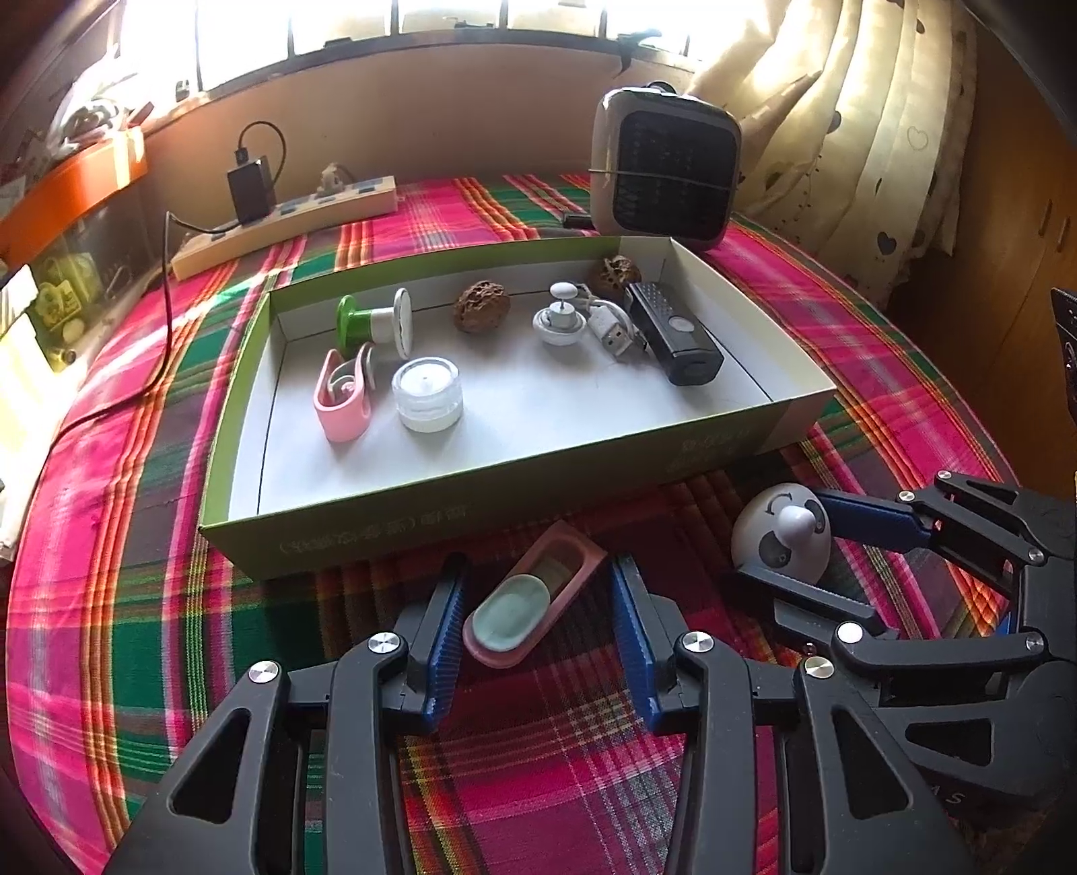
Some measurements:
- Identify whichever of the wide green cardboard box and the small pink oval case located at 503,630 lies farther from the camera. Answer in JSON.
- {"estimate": "wide green cardboard box"}
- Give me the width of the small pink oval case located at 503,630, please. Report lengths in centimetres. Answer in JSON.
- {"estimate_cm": 1.7}
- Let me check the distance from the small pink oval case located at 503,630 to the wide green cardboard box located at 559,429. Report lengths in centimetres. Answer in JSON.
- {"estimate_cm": 9.0}
